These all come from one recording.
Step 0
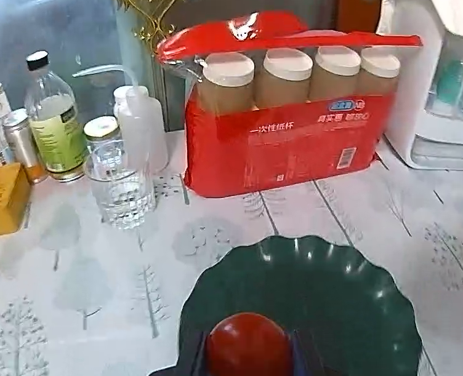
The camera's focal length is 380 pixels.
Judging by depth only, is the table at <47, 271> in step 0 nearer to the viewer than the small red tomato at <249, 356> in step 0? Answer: no
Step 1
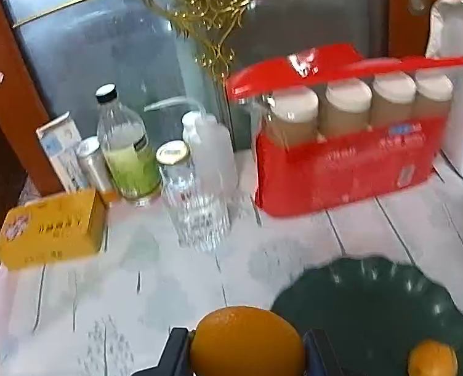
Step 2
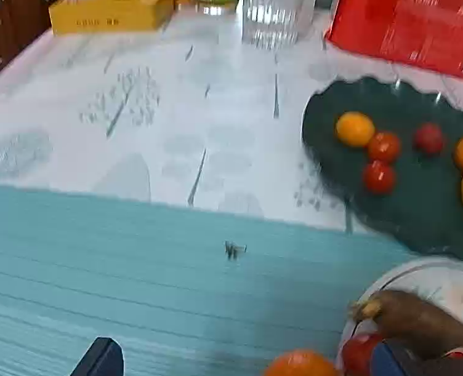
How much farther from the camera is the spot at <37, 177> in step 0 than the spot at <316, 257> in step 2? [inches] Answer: 11 in
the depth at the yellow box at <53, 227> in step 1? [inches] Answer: about 21 in
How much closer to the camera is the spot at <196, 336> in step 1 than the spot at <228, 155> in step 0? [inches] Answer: 14 in
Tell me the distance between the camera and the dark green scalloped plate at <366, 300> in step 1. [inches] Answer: about 16 in
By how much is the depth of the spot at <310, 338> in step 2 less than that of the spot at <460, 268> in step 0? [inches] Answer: 8 in
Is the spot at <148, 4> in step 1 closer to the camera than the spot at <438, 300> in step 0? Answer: no
